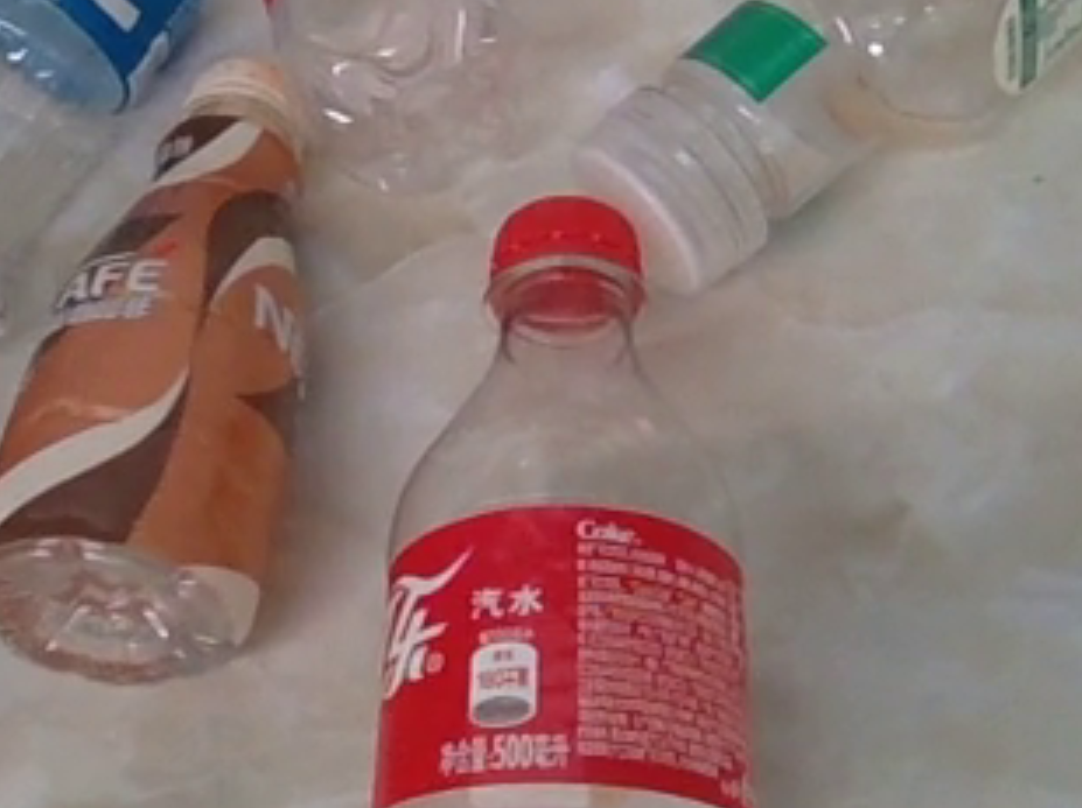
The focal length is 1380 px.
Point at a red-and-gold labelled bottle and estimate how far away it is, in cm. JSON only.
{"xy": [131, 498], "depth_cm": 25.9}
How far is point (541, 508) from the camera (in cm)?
21.9
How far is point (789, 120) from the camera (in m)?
0.27
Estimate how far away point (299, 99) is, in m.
0.33
